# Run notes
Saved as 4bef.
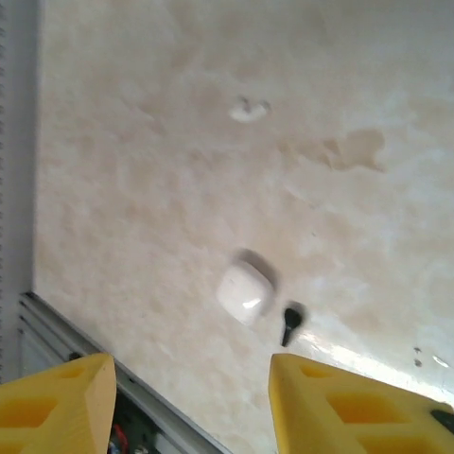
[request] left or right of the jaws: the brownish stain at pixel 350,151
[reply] Right
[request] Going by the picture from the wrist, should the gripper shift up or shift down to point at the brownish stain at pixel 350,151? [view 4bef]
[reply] Up
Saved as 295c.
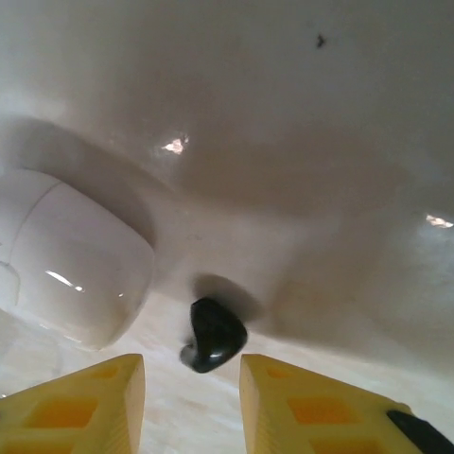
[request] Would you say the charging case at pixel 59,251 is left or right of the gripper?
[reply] Left
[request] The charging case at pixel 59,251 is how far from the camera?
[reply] About 7.8 cm
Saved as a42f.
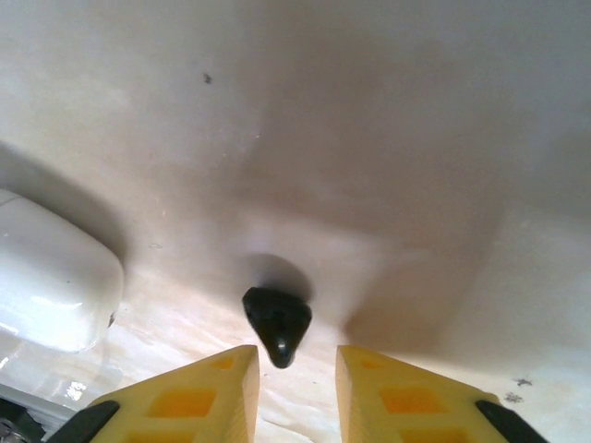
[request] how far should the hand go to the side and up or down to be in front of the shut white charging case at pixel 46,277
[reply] Left 5.6 cm, up 2.8 cm
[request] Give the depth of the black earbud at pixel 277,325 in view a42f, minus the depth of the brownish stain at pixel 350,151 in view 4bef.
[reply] -16.3 cm
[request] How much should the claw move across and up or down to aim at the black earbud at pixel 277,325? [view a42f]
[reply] Left 0.5 cm, up 1.6 cm
